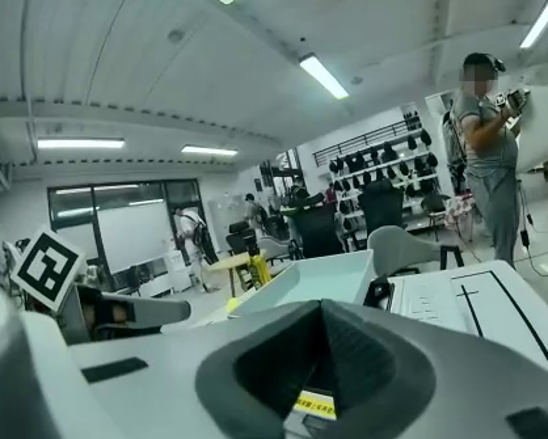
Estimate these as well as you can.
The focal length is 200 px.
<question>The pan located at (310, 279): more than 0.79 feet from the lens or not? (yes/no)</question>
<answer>yes</answer>
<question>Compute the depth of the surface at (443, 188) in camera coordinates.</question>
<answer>7.8 feet</answer>
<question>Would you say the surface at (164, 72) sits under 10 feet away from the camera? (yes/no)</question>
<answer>yes</answer>
